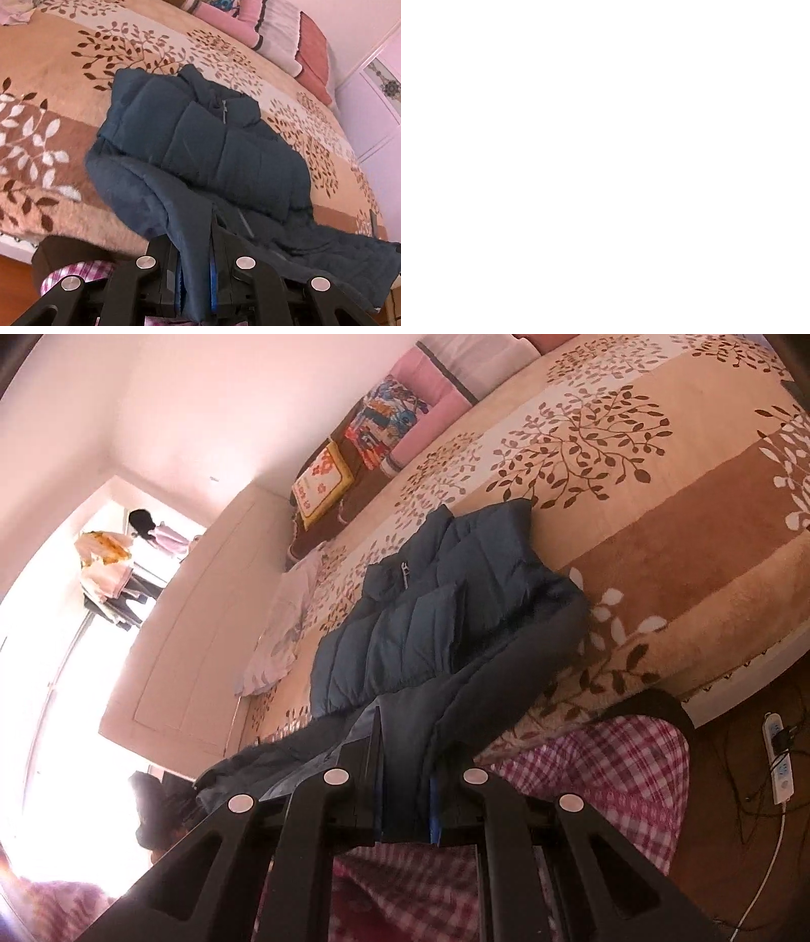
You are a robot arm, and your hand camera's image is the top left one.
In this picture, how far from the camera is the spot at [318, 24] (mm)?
1600

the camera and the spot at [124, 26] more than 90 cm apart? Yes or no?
no

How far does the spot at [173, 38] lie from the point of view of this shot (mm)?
727

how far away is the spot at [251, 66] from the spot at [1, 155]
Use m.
0.965

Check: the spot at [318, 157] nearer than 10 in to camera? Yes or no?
no

